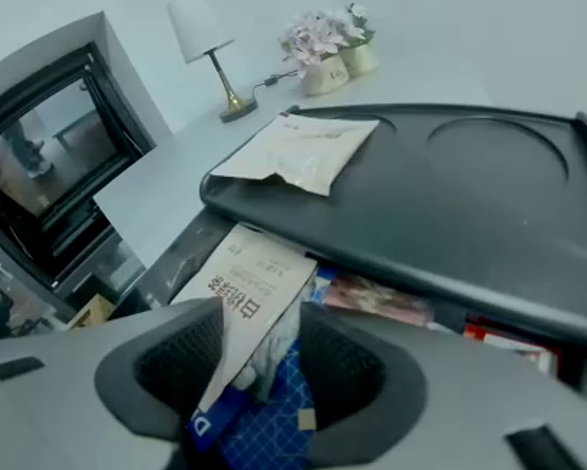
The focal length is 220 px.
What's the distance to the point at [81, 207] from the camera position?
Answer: The camera is 99.9 centimeters from the point at [81, 207].
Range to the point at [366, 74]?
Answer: The point at [366, 74] sits about 48.1 centimeters away.
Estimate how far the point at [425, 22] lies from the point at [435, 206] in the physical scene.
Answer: ~114.4 centimeters
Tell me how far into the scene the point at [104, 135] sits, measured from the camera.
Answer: The camera is 106.1 centimeters from the point at [104, 135].
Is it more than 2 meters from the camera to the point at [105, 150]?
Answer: No
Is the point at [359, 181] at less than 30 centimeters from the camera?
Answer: Yes
